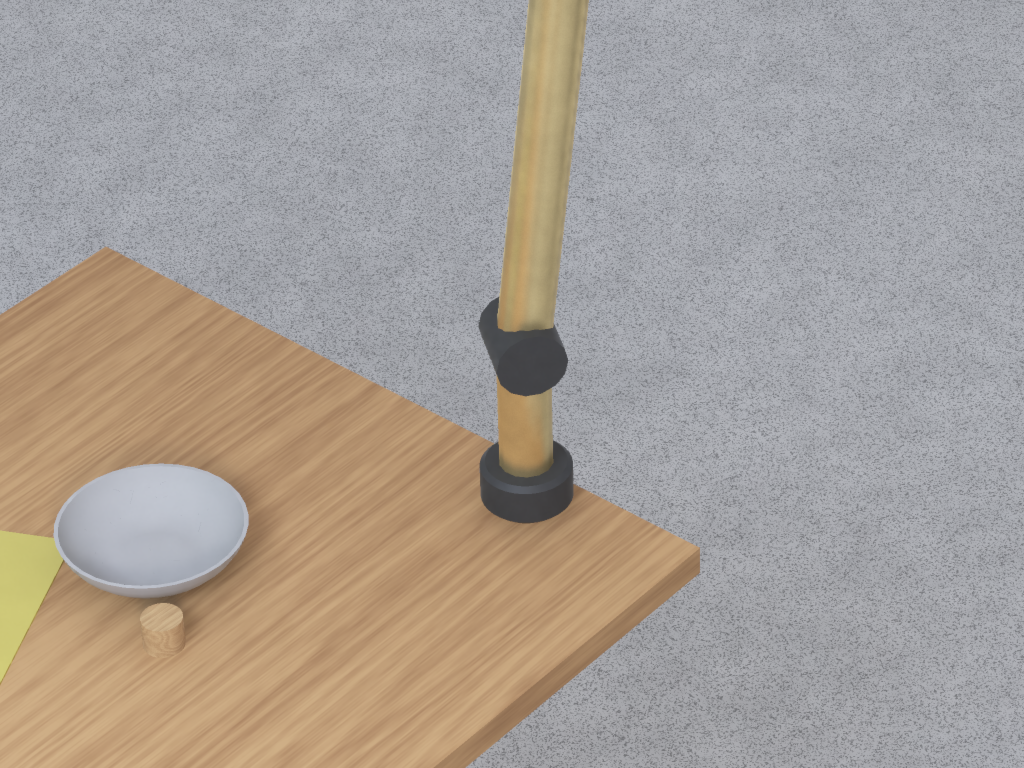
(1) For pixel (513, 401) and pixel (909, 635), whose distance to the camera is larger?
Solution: pixel (909, 635)
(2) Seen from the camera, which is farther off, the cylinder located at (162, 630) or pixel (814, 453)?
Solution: pixel (814, 453)
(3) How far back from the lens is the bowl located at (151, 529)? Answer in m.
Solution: 2.75
